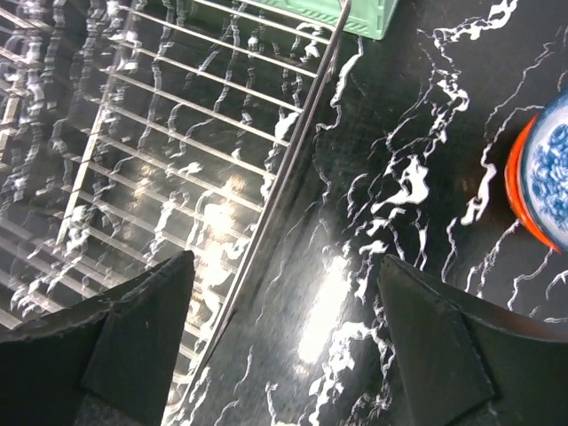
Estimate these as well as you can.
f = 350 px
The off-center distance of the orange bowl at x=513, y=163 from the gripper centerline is 15.2 cm right.
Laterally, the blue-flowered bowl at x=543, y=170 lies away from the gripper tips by 17.8 cm right.
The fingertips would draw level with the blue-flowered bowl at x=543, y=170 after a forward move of 9.4 cm.
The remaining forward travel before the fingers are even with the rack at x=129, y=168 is 18.9 cm.
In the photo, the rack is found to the left of the gripper.
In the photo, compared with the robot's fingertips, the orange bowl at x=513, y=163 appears higher.
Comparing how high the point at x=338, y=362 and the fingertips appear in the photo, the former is lower.
